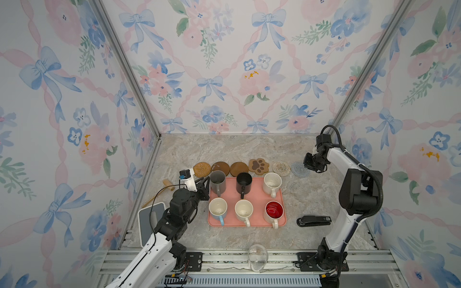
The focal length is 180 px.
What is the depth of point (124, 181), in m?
0.896
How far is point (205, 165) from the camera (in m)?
1.064
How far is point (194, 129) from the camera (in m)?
1.226
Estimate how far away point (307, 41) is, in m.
0.829
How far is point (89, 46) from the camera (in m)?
0.677
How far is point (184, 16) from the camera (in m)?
0.754
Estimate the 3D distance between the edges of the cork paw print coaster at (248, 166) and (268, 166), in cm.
12.0
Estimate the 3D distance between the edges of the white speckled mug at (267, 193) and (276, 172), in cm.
11.5
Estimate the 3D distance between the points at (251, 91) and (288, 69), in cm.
22.3
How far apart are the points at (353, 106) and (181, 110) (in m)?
1.013
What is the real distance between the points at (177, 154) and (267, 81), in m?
0.685
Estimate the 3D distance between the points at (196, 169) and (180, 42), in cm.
64.7
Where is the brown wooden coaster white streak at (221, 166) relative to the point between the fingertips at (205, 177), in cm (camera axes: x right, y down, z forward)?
5.3, -2.7, 27.8
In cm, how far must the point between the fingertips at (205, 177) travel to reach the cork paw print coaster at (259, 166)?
39.5
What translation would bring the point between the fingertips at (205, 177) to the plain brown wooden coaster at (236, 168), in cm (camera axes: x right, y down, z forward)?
13.9, -1.6, 26.9
